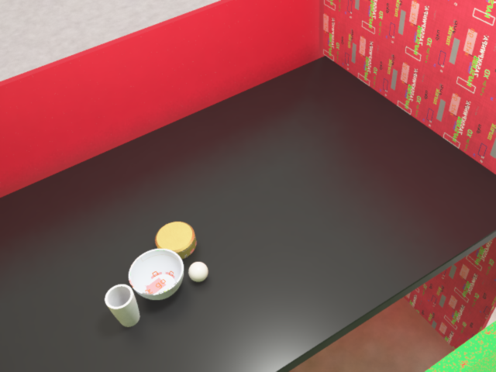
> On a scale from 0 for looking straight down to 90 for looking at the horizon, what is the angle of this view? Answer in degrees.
44 degrees
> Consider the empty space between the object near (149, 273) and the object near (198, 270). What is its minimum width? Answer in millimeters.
12 mm
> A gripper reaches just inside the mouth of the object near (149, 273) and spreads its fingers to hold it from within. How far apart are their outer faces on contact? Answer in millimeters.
102 mm
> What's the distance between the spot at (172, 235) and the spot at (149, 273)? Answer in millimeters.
94 mm
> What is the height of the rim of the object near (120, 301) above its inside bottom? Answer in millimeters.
73 mm
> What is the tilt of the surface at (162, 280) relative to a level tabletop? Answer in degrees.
0 degrees
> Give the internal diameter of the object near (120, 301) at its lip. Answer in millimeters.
44 mm
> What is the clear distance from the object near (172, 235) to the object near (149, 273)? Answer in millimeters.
13 mm
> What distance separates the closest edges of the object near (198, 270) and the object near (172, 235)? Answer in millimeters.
39 mm
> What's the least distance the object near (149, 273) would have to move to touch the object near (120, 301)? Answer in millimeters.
9 mm
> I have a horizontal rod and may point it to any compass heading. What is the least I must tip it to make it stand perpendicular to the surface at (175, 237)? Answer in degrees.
90 degrees
